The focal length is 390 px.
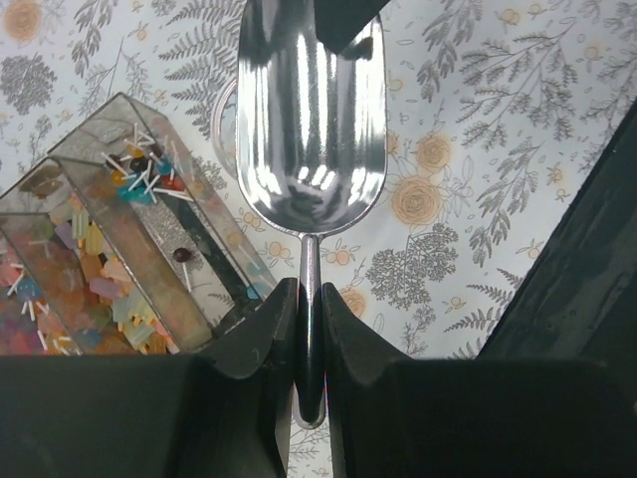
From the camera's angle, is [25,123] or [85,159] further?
[25,123]

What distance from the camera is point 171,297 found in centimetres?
35.0

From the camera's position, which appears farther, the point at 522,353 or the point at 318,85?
the point at 522,353

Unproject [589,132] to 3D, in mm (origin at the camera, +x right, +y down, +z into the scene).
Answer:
(219, -86, 302)

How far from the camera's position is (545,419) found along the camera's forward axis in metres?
0.031

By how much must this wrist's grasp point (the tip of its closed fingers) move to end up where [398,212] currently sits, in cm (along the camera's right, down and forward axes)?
(7.6, -4.3, 18.2)

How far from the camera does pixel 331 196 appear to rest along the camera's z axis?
0.137 m

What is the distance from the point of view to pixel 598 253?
308 mm

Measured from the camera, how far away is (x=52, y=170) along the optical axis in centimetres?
32.3

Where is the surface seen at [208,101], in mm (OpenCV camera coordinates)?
(-92, -127, 350)

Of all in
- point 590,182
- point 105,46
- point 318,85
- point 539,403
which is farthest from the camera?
point 105,46

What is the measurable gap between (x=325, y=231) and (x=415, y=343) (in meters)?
0.235

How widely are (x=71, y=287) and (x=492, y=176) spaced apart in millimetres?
391

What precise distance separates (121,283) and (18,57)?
0.245 m

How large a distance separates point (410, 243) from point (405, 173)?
0.193ft

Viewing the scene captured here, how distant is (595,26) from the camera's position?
0.296 m

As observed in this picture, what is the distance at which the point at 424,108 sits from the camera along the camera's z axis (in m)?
0.321

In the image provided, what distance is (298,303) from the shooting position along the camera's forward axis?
0.434 feet

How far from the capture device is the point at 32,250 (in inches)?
14.51

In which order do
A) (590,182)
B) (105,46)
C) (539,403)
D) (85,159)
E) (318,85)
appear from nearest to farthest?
(539,403) → (318,85) → (590,182) → (85,159) → (105,46)

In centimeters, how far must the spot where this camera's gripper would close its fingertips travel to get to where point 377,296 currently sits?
20.1

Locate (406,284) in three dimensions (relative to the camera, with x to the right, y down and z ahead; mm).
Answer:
(82, 36, 335)

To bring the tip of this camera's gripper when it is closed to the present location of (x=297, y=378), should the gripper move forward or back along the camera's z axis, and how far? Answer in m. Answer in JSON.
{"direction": "back", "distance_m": 0.029}

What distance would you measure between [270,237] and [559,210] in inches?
9.48

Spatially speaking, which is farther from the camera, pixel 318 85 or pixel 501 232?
pixel 501 232

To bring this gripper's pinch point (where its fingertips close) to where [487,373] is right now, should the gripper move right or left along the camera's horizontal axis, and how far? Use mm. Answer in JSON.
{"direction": "right", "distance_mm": 16}

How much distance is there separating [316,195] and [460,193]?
0.731ft
